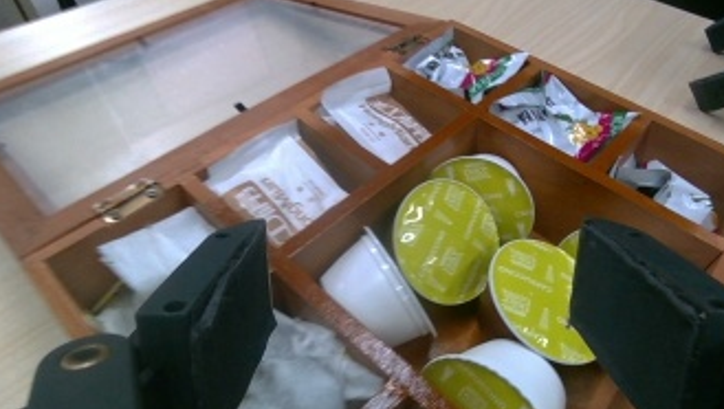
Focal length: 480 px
Work out how far point [155, 150] is from the camera's viewpoint.
Options: 14.8 cm | 28.0 cm
28.0 cm
Work out how far point [36, 229] is from the camera's viewpoint.
Options: 18.9 cm | 9.3 cm
18.9 cm
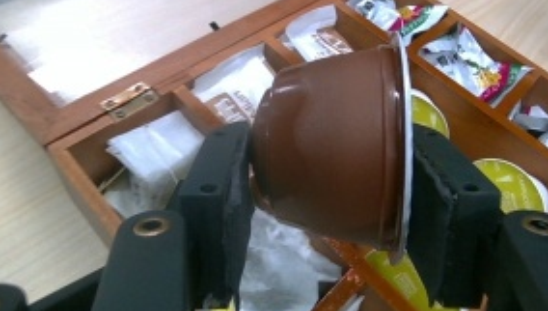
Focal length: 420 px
Work out how far point [442, 111] is from the camera's viewpoint.
Options: 25.3 cm | 73.3 cm | 43.0 cm
25.3 cm
Work out how far point [313, 257] is from the camera's viewpoint.
Options: 17.5 cm | 9.0 cm
17.5 cm
